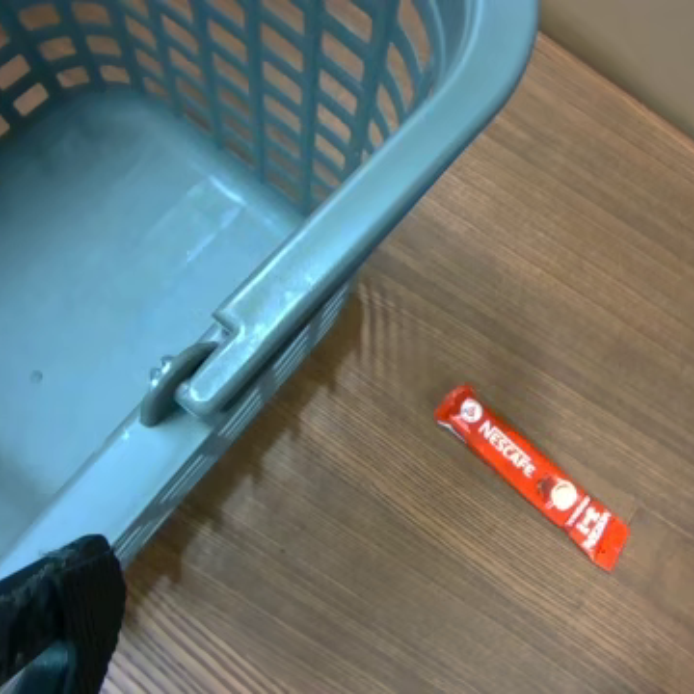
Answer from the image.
how far ahead along the gripper direction is the slim red foil snack stick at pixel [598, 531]
Give it in cm. -> 25.3 cm
Robot, is the grey basket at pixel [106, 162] under 98 cm from your finger tips? Yes or no? -> yes
The slim red foil snack stick sits on which side of the fingers, left or right? -> right
